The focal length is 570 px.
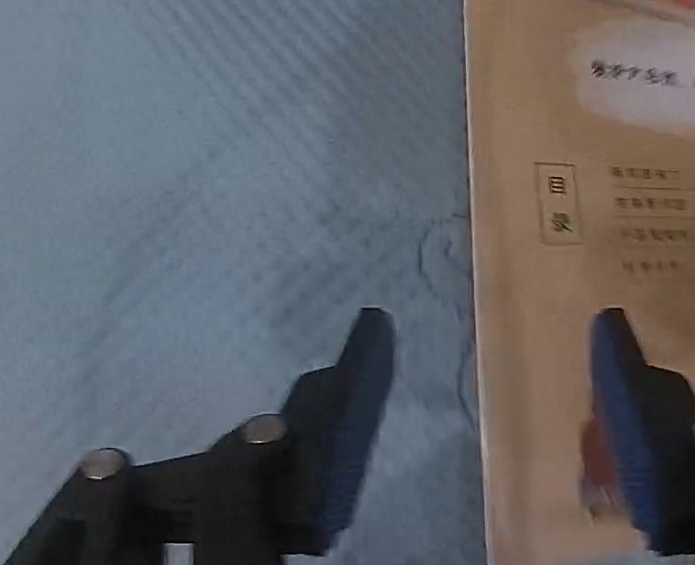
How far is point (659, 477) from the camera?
0.068 meters

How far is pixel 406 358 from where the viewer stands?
5.94 inches

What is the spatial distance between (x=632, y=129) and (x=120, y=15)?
0.184 metres

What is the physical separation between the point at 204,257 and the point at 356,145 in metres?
0.055

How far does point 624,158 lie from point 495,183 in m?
0.046

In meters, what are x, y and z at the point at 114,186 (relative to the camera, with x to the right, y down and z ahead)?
(-0.073, -0.025, 0.161)

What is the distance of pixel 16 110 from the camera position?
0.167 meters

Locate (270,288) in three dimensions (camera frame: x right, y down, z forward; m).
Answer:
(-0.021, 0.002, 0.155)

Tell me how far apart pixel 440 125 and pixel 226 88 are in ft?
0.225

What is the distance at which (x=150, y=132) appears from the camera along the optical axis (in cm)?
16.5

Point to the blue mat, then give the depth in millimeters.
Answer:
[148, 81], 169 millimeters

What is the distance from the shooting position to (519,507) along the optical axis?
0.465 ft

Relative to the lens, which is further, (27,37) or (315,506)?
(27,37)

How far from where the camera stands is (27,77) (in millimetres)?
170

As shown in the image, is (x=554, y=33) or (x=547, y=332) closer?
(x=547, y=332)

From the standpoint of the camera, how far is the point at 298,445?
0.085 metres

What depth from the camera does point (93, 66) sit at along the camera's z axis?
170mm

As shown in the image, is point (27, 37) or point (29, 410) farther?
point (27, 37)
